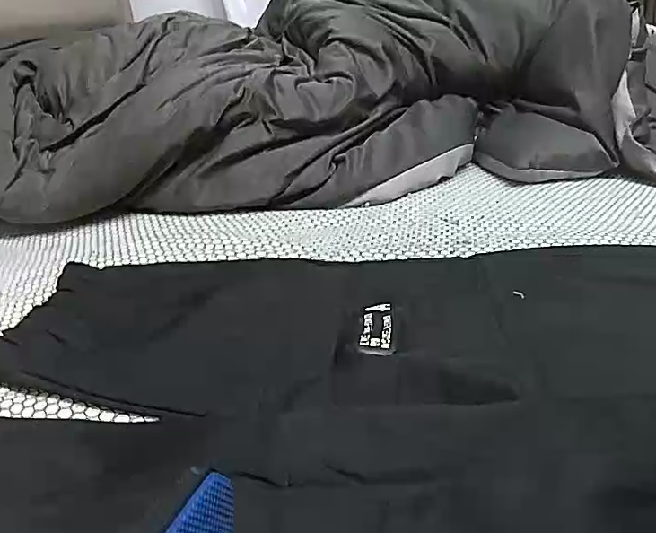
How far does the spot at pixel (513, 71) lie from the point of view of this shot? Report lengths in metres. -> About 0.799 m
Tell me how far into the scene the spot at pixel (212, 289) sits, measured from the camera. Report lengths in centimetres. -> About 46.1 cm
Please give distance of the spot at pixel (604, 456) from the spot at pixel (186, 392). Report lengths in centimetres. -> About 24.8 cm
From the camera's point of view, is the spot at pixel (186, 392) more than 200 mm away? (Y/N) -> Y
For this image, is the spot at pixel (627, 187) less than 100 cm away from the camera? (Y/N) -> Y
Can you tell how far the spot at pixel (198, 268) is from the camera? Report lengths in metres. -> About 0.500 m
